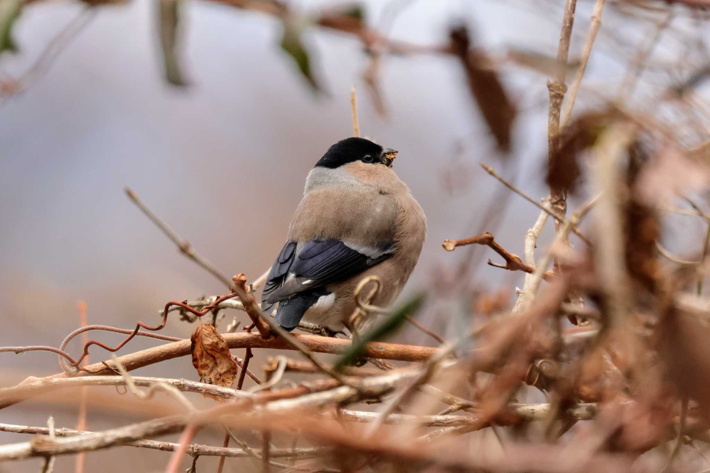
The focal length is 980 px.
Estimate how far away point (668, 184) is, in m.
0.476
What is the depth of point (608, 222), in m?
0.490
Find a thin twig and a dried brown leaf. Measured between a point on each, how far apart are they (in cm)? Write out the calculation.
Thin twig: pixel (498, 249), depth ≈ 63.9 cm
Dried brown leaf: pixel (485, 88), depth ≈ 47.7 cm
Gap in the image plane ≈ 8.5 cm
Depth gap = 63.9 − 47.7 = 16.2 cm
Total distance = √(gap in the image plane² + depth gap²) = √(8.5² + 16.2²) = 18.3 cm
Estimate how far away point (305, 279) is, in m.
0.929
